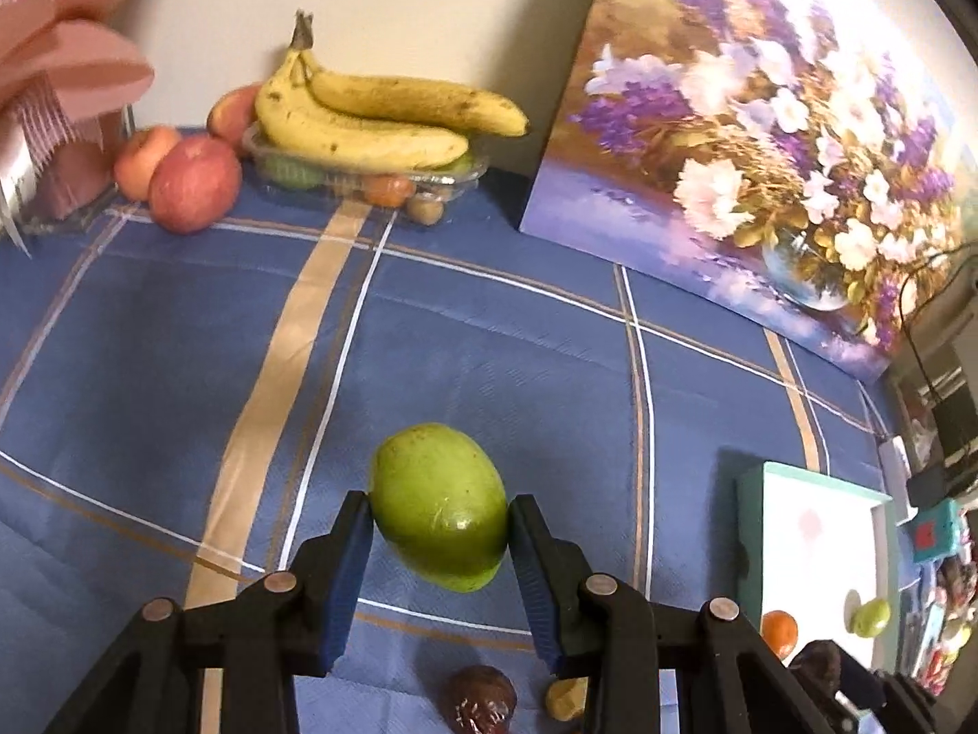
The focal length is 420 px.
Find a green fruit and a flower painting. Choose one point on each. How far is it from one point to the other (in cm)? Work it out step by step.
Green fruit: pixel (437, 492), depth ~ 10.1 cm
Flower painting: pixel (754, 144), depth ~ 22.4 cm
Difference in the image plane ~ 34.5 cm
Depth difference = 22.4 - 10.1 = 12.3 cm
Distance = sqrt(difference in the image plane**2 + depth difference**2) = sqrt(34.5**2 + 12.3**2) = 36.6 cm
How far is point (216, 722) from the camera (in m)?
0.133
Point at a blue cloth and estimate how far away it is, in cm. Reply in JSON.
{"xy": [105, 362], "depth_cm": 21.0}
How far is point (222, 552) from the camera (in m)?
0.177
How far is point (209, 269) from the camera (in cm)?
25.8
